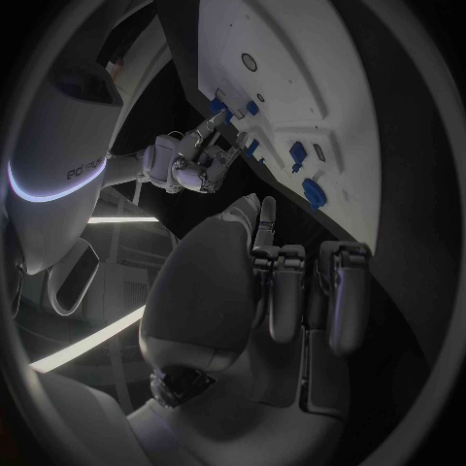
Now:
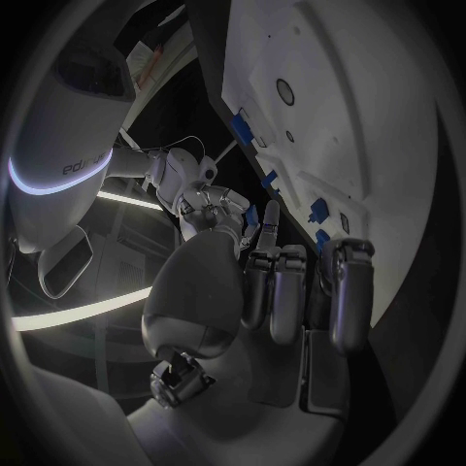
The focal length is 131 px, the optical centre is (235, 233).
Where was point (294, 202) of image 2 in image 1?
[278, 164]
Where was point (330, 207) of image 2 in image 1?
[305, 145]
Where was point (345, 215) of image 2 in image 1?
[316, 143]
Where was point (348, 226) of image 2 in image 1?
[322, 153]
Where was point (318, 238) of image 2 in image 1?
[305, 187]
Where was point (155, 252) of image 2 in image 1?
[156, 264]
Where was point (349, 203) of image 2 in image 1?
[316, 131]
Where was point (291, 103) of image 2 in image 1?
[255, 69]
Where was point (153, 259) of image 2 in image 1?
[156, 271]
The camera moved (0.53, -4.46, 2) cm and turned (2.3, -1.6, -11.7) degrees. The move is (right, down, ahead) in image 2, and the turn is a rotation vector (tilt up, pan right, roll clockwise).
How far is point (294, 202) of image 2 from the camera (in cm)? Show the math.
Match in image 1: (278, 164)
Lens distortion: too large to triangulate
Depth by eye ≈ 27.0 cm
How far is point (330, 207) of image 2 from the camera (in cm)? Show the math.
Match in image 1: (305, 145)
Lens distortion: too large to triangulate
Depth by eye ≈ 12.8 cm
